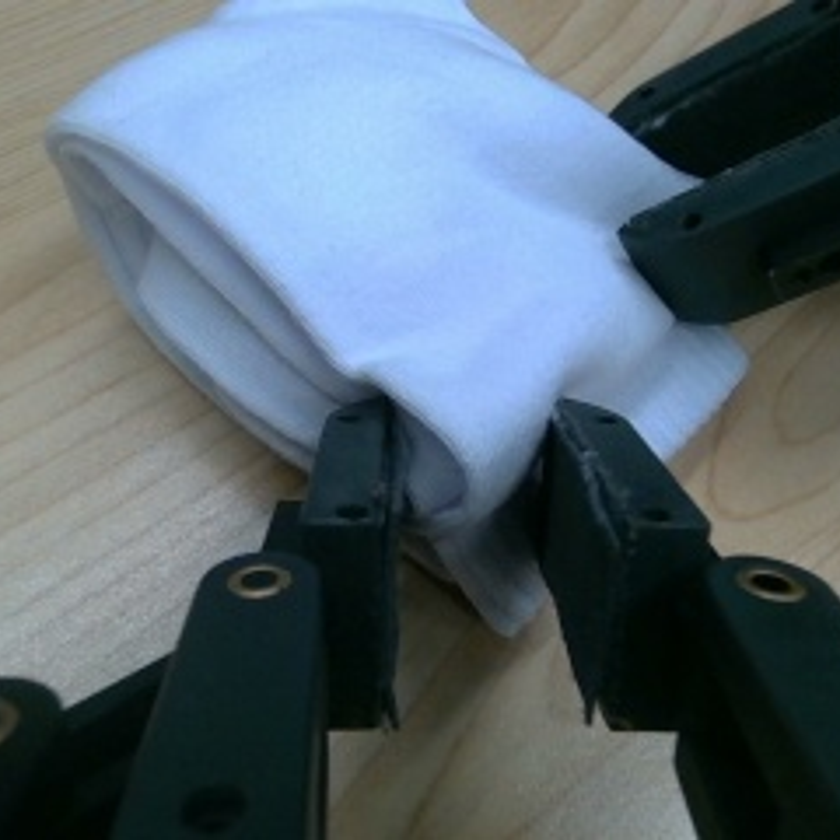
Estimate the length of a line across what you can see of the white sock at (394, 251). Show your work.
Actual span ≈ 6.3 cm
Opposite edges: (250, 433), (536, 75)
Span in pixels = √((536 − 250)² + (433 − 75)²) = 458 px
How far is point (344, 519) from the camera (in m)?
0.069
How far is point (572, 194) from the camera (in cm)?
10.3
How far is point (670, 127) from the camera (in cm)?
12.5
